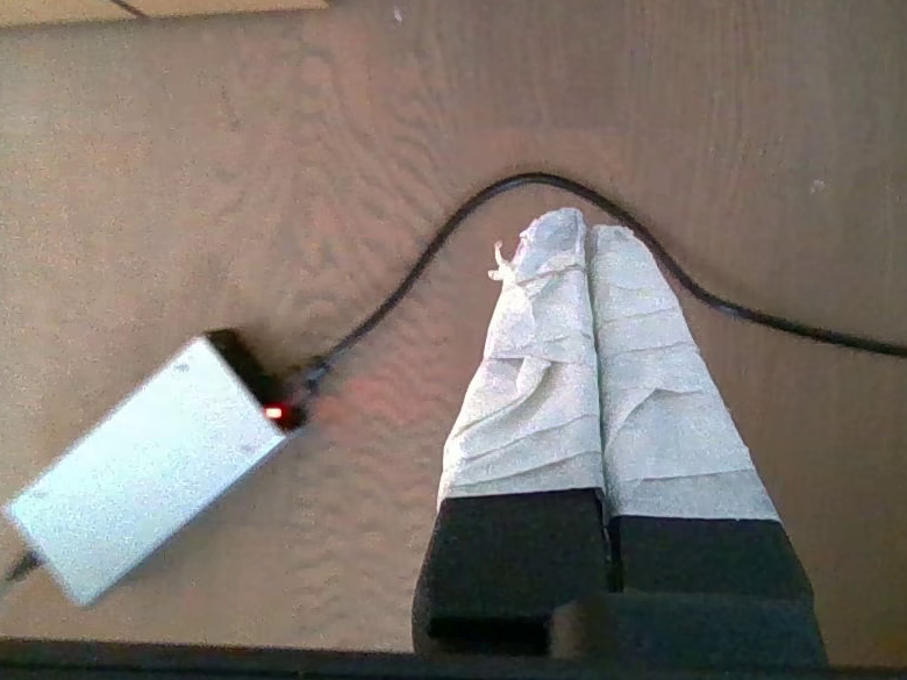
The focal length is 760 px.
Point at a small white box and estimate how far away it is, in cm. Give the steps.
Pixel: (187, 434)
Opposite edges: (102, 422), (185, 523)
Span in the image = √((185 − 102)² + (523 − 422)²) = 131 px
True span ≈ 9.9 cm
Distance from the camera = focal length × true span / span in the image = 760 × 9.9 / 131 = 57.4 cm
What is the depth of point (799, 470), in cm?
57.4
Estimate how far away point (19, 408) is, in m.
0.630
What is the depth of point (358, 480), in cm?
60.6
